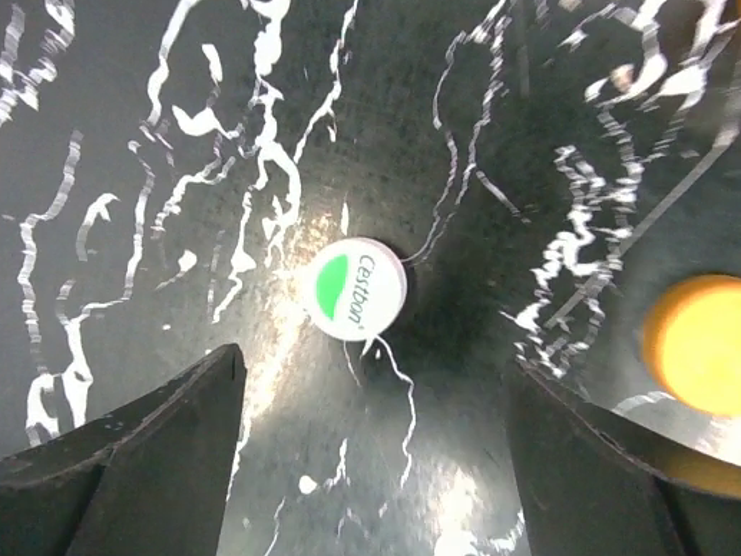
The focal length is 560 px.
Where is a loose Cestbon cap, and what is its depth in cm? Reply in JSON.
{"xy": [357, 288], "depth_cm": 17.7}
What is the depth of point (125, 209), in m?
0.20
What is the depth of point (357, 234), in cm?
18.6
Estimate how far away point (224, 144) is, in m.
0.19
